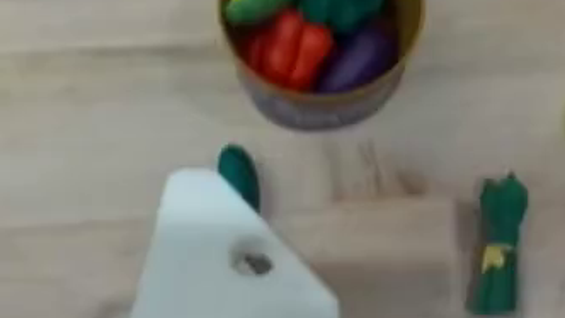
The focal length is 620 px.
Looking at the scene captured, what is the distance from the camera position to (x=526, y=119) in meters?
0.49

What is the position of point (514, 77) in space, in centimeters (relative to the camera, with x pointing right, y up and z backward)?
(19.4, 6.8, -50.0)

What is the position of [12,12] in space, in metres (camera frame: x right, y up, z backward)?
(-0.227, 0.124, -0.538)

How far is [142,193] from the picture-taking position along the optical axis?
1.598 ft

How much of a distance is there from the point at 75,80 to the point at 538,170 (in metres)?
0.38

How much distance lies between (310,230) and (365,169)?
0.211 ft

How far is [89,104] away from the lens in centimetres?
51.1

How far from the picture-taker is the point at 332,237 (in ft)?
1.55

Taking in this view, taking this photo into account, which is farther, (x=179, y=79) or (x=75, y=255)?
(x=179, y=79)

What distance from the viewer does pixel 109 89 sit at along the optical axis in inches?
20.24

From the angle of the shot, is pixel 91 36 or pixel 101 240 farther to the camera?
pixel 91 36

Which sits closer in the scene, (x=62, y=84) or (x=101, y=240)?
(x=101, y=240)

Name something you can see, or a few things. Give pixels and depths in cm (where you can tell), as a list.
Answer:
- bare white holder (218,305)
- bucket (324,16): 45.1 cm

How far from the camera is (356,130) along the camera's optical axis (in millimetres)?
494

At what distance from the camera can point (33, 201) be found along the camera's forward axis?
489mm

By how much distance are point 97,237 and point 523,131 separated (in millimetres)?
341

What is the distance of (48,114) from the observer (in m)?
0.51

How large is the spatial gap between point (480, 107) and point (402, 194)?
0.10m
